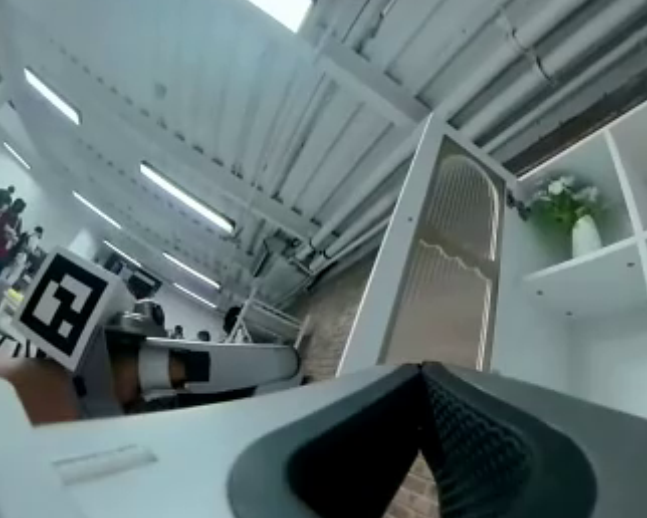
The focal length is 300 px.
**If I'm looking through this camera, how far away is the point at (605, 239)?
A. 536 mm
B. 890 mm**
A

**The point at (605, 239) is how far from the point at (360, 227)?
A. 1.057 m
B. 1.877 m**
B

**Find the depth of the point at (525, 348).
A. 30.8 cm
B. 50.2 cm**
B

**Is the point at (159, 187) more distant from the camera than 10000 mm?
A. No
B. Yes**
A

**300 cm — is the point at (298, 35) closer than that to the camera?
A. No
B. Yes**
B

